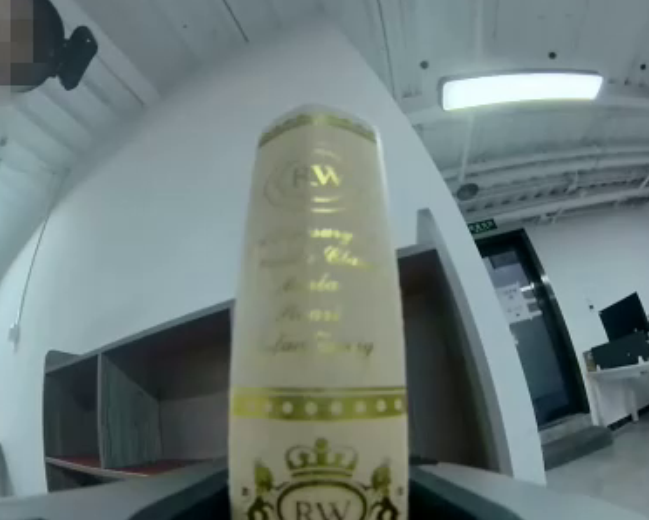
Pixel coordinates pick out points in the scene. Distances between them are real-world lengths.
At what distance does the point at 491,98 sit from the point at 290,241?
183.8 centimetres

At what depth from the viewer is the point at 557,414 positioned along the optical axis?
1.88 meters

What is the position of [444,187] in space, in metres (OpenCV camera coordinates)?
(0.219, -0.141, 0.473)

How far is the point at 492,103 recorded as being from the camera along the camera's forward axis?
1354mm

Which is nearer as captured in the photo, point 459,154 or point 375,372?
point 375,372

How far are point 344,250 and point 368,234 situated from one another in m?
0.01

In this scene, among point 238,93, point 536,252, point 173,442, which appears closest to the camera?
point 173,442

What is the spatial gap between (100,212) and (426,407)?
4.289 feet

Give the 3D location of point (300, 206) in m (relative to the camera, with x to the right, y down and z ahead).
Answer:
(-0.007, -0.016, 0.080)

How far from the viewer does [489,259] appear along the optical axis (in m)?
2.89

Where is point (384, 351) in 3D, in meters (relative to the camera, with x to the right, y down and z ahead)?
(0.016, 0.024, 0.067)

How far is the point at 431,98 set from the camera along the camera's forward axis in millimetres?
1679

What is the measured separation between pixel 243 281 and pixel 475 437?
335 mm

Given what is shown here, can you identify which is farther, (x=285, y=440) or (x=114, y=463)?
(x=114, y=463)

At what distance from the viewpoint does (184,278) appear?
0.56 m

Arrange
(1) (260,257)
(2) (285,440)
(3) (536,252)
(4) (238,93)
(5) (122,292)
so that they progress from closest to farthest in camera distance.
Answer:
(2) (285,440), (1) (260,257), (5) (122,292), (4) (238,93), (3) (536,252)

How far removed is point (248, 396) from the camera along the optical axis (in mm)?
60

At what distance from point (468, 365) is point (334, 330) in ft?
0.81

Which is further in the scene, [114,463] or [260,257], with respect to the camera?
[114,463]

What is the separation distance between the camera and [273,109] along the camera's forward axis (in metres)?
0.78

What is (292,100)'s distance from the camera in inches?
30.26

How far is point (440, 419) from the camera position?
11.54 inches
